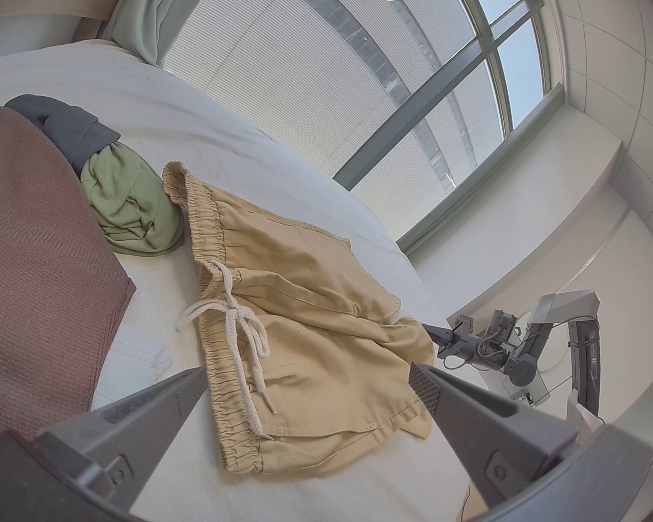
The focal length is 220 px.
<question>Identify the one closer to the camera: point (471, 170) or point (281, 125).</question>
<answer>point (281, 125)</answer>
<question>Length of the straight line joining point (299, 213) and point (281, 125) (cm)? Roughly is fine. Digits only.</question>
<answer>89</answer>
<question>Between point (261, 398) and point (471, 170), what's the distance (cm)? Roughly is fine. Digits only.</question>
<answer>230</answer>
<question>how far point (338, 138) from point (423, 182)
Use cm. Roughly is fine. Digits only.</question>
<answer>91</answer>
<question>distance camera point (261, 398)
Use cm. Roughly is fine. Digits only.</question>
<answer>15</answer>
